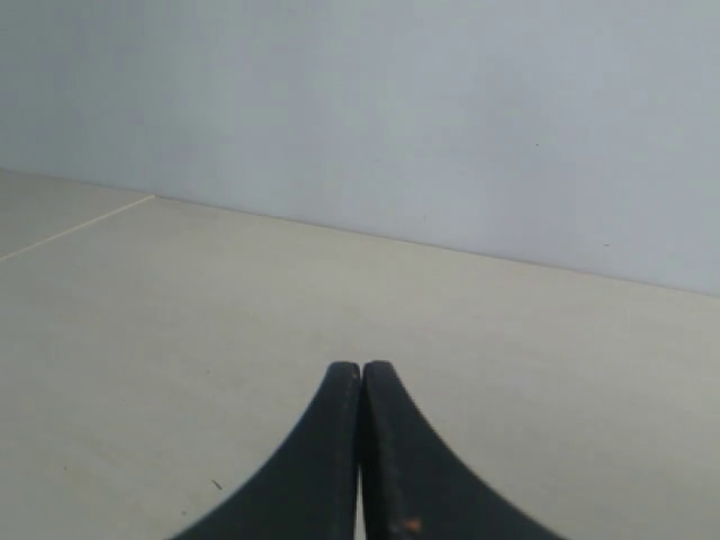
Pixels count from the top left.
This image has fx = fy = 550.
> Which has the larger distance to the camera, point <214, 366> or point <368, 493>?
Point <214, 366>.
> How much farther than point <565, 421> is point <404, 361> from the camera?
9.1cm.
> For my depth test, please say which of point <214, 123> and point <510, 417> is the farther object.
Point <214, 123>.
